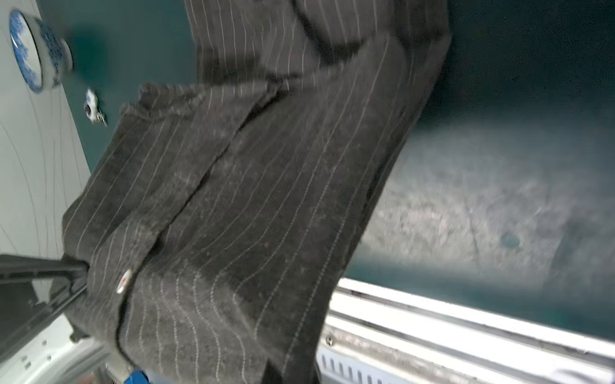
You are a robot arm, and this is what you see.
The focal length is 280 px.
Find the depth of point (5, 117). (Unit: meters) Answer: The depth is 0.469 m.
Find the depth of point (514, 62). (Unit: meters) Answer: The depth is 0.174 m.
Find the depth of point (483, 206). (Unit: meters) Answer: The depth is 0.202 m.
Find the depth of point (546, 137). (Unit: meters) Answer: The depth is 0.176 m.
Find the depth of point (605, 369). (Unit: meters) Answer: The depth is 0.191 m.
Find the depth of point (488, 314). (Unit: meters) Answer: The depth is 0.218 m.
